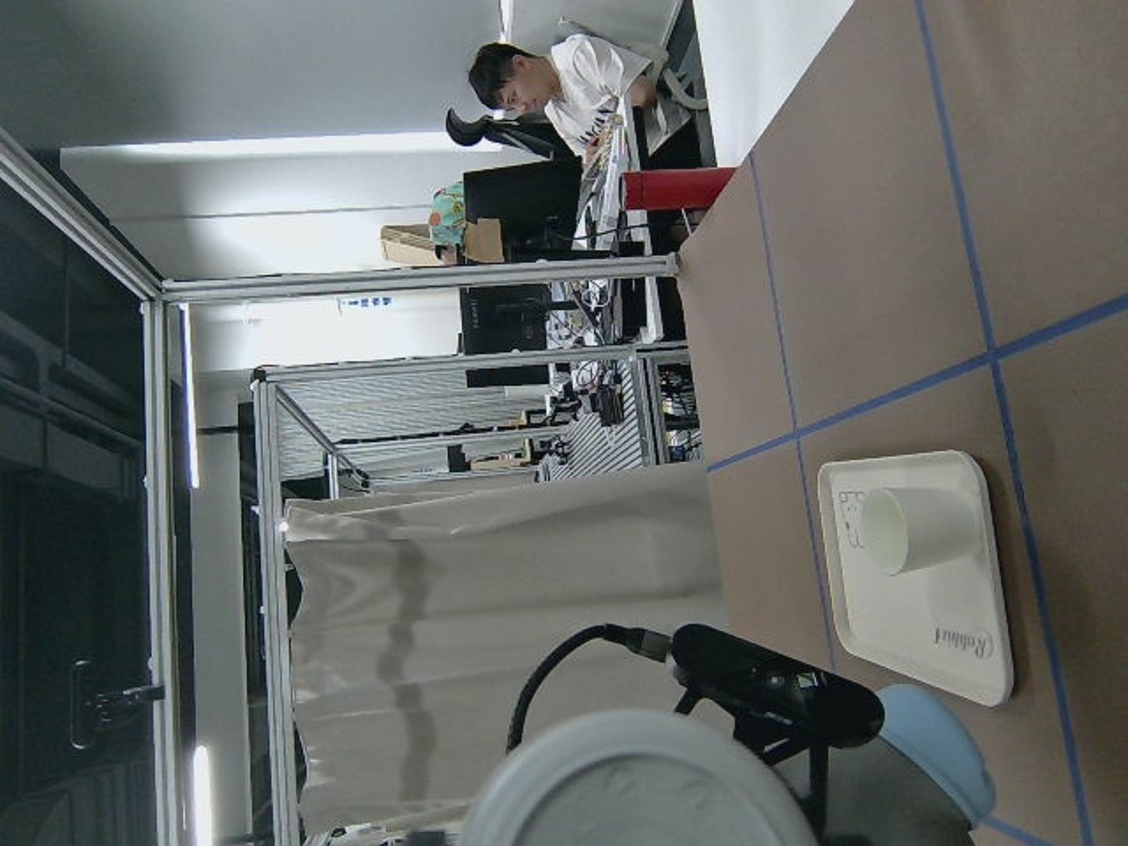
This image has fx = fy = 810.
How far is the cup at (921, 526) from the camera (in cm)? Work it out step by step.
Real size ~ 7.0 cm
Edges: (921, 489), (921, 568)
Size in the image = 568 - 489 = 79 px
Distance = focal length * real size / size in the image = 810 * 7.0 / 79 = 71.8 cm
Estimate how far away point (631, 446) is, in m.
2.169
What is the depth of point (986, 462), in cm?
69.3
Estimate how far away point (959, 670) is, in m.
0.747
